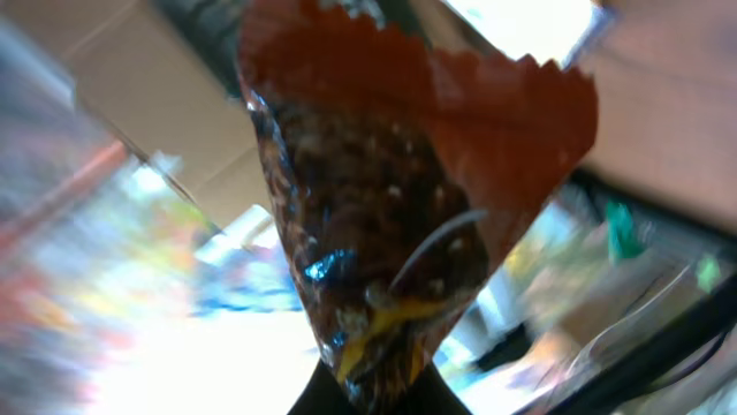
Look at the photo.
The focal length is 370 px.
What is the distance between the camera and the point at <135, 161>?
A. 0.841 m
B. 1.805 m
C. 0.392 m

A

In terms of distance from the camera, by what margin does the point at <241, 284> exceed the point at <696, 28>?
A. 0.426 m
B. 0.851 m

B

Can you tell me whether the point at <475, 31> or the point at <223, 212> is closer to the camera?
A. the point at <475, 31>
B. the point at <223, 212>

A

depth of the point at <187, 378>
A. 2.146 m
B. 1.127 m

B

